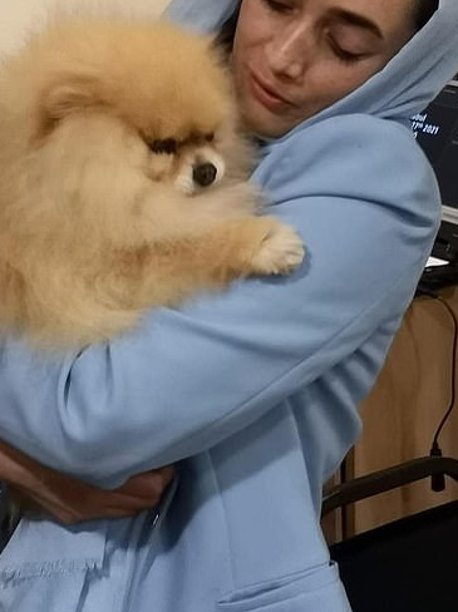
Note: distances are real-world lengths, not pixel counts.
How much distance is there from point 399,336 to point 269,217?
80 centimetres

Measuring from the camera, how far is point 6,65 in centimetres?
109

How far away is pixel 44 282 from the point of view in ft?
3.10

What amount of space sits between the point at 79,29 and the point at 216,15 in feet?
0.66

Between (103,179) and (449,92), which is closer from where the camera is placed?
(103,179)

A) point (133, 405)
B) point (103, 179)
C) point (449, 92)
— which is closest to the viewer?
point (133, 405)

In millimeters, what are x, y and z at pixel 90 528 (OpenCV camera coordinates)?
(-136, 219, 966)

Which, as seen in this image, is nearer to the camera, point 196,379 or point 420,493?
point 196,379

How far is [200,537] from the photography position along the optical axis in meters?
0.91

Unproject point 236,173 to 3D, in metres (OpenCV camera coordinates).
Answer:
(0.01, -0.15, 1.09)

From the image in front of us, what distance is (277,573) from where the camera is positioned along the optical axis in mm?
889

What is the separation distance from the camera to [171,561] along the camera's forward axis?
949 millimetres

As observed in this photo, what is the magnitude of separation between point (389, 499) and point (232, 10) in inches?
37.8

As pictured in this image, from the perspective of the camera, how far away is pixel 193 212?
1.03 meters

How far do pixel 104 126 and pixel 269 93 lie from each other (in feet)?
0.63

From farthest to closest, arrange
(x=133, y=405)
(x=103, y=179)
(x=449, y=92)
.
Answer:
(x=449, y=92), (x=103, y=179), (x=133, y=405)

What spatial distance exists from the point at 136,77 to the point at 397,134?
280 mm

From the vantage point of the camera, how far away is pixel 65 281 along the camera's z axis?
3.11ft

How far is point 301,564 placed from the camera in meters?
0.89

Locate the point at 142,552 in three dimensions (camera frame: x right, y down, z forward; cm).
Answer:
(-9, 24, 97)

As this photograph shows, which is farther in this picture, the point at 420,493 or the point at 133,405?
the point at 420,493

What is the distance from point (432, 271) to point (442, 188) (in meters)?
0.16

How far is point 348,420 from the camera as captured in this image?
102 centimetres
